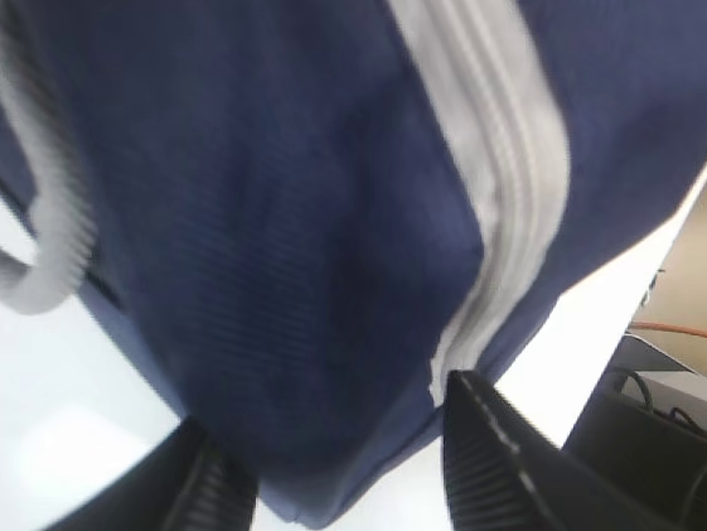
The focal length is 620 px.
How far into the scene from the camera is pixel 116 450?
334 millimetres

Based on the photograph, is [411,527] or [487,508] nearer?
[487,508]

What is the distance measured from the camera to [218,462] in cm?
8.8

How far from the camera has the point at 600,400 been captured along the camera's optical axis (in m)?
0.943

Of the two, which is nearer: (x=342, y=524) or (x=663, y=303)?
(x=342, y=524)

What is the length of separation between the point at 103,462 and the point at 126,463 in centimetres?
1.2

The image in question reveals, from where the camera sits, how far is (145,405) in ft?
1.111

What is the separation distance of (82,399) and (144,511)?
0.294m

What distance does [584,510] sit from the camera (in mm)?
74

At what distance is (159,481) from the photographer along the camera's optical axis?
80mm

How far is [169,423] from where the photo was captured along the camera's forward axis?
33.8 cm

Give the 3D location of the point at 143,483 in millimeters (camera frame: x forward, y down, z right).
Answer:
(79, 28, -27)

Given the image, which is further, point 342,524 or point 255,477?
point 342,524

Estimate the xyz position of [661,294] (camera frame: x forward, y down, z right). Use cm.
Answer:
(125.3, 5.7, 60.9)

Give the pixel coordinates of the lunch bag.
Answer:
(267, 249)

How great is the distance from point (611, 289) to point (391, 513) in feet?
0.594

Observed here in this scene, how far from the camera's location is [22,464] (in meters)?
0.329
